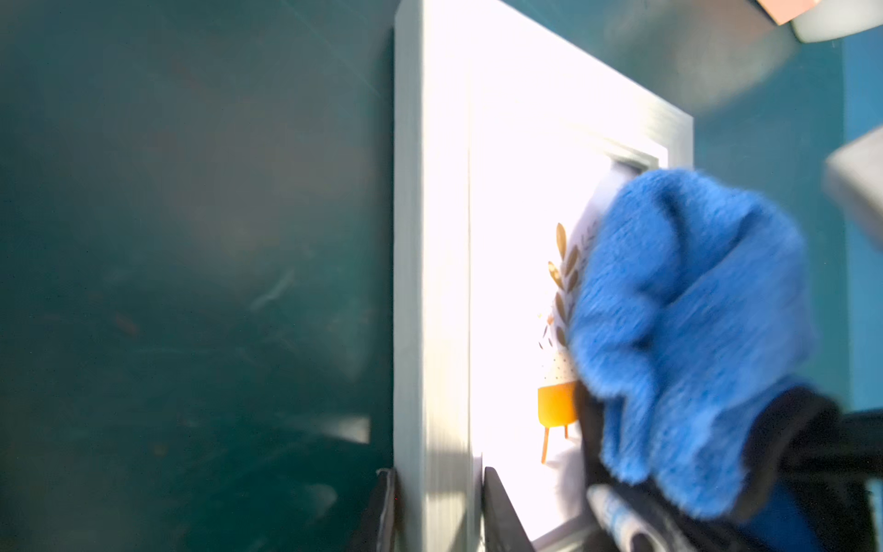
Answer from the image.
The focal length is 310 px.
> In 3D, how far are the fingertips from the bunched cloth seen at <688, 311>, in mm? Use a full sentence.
The distance from the fingertips to the bunched cloth seen at <688, 311> is 87 mm.
